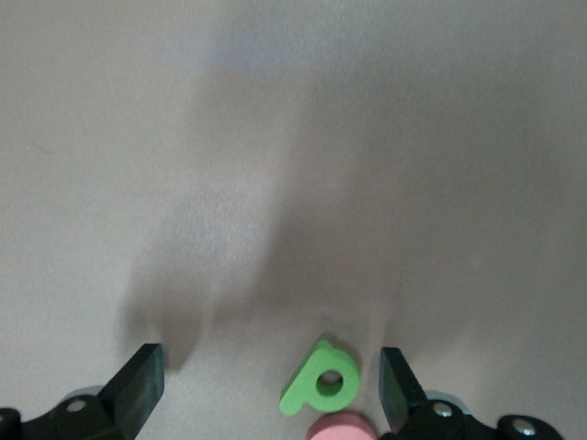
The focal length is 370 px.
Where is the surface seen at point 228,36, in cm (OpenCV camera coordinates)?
(-2.4, -6.9, 13.9)

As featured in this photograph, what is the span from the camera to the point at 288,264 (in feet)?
0.484

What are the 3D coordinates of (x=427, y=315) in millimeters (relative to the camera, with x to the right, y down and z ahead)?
(54, 39, 148)

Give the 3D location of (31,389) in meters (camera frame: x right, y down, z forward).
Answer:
(-0.111, 0.072, 0.154)

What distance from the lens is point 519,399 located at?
0.496 ft

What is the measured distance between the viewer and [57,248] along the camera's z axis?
0.487 ft

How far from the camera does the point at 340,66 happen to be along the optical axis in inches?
5.49

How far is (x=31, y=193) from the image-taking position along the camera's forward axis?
5.76 inches

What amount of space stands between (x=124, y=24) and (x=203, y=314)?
116 millimetres

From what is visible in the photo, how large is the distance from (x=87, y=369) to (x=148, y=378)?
39mm

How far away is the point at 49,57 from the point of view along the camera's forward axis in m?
0.141

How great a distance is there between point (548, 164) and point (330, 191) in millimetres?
85

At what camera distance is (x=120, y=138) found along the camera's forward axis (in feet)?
0.471

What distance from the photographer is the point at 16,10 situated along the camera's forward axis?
140 millimetres

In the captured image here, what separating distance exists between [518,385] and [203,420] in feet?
0.436

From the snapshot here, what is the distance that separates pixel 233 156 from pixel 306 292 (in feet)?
0.201

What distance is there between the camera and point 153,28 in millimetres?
139
